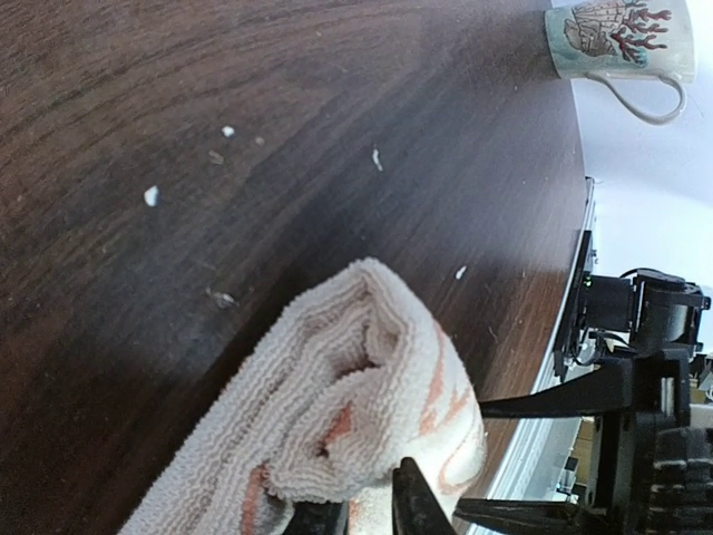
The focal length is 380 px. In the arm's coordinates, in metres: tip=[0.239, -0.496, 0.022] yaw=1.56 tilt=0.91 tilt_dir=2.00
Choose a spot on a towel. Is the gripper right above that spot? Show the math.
Towel: pixel (354, 385)
Where the gripper would land: (329, 453)
Gap right in the image: about -0.011 m, ignoring height (the point only appears right of the landing spot because of the viewpoint)
Gap up in the image: about 0.031 m
Image right, in the arm's axes = (cos(yaw), sin(yaw)) = (cos(1.56), sin(1.56)) = (0.011, 1.000)
Image up, in the arm's axes = (-sin(yaw), cos(yaw)) = (-1.000, 0.011)
Move = gap right * image right + gap up * image up = -0.011 * (0.011, 1.000) + 0.031 * (-1.000, 0.011) = (-0.031, -0.011) m
Goal = tip + move = (0.239, -0.496) + (-0.031, -0.011) = (0.208, -0.507) m
Length of the move = sqrt((-0.031)^2 + (-0.011)^2) = 0.033 m
Lined up (within 0.02 m)? 0.033 >= 0.02, so no
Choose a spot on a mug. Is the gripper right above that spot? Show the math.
Mug: pixel (603, 41)
Where the gripper would land: (329, 453)
Gap right in the image: about 0.265 m
Gap up in the image: about 0.251 m
Image right, in the arm's axes = (cos(yaw), sin(yaw)) = (cos(1.56), sin(1.56)) = (0.011, 1.000)
Image up, in the arm's axes = (-sin(yaw), cos(yaw)) = (-1.000, 0.011)
Move = gap right * image right + gap up * image up = 0.265 * (0.011, 1.000) + 0.251 * (-1.000, 0.011) = (-0.248, 0.268) m
Goal = tip + move = (0.239, -0.496) + (-0.248, 0.268) = (-0.009, -0.228) m
Length of the move = sqrt((-0.248)^2 + 0.268^2) = 0.365 m
Lined up (within 0.02 m)? 0.365 >= 0.02, so no
